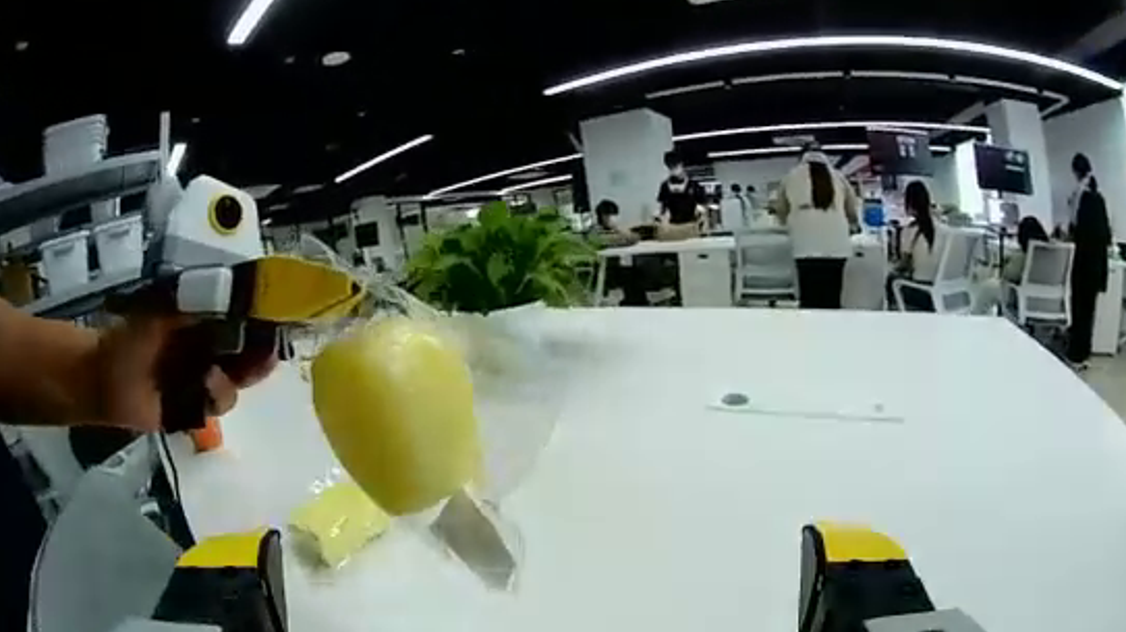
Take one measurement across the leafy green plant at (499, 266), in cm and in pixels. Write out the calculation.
Real size ≈ 19.5 cm
Endpoints: (496, 308), (506, 203)
Apparent size = √((506 − 496)² + (308 − 203)²) = 105 px
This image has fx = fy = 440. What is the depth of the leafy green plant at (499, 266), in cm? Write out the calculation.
Depth = focal length × real size ÷ apparent size = 440 × 19.5 ÷ 105 = 81.7 cm
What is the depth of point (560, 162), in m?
5.450
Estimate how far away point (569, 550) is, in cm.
35.2
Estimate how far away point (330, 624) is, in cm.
27.4
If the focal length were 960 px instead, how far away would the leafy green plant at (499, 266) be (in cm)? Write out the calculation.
Depth = focal length × real size ÷ apparent size = 960 × 19.5 ÷ 105 = 178.3 cm
